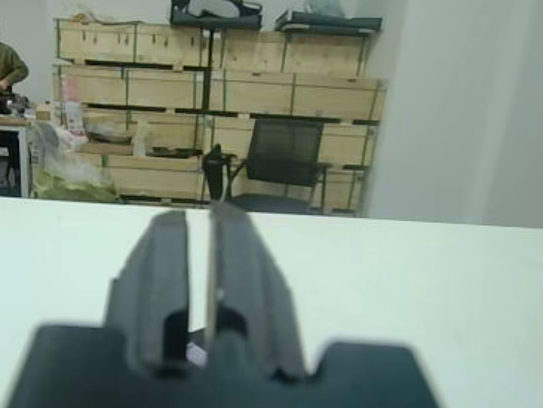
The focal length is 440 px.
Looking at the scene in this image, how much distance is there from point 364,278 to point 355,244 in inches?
4.84

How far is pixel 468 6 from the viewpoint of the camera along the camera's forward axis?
2593 mm

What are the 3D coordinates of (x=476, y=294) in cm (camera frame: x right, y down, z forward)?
(19.8, 9.0, 45.7)

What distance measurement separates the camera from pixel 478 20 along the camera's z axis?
2.599m

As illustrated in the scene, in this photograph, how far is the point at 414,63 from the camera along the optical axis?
2.673 metres

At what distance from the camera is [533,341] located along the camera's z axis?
0.366 metres

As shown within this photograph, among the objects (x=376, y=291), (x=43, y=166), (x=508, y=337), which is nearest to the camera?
(x=508, y=337)

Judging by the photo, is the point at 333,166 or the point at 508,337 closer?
the point at 508,337

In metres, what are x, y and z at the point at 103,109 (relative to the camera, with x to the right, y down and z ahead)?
(-1.159, -0.663, 2.970)

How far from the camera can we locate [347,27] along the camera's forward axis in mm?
3058

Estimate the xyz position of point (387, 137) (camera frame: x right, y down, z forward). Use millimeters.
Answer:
(665, -380, 2763)

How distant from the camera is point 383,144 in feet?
9.111

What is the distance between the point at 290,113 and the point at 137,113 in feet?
3.422

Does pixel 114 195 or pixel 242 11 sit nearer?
pixel 114 195

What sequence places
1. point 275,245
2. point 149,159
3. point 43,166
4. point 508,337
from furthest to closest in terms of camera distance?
point 149,159
point 43,166
point 275,245
point 508,337

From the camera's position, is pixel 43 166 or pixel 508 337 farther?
pixel 43 166

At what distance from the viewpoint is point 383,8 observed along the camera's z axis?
9.518 ft

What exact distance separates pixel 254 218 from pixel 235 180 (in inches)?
84.41

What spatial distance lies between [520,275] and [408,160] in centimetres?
232.3

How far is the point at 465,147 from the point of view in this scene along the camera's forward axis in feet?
8.936

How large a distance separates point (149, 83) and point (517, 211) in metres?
2.394

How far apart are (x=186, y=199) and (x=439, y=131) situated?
1.552 m

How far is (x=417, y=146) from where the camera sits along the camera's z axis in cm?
275.4
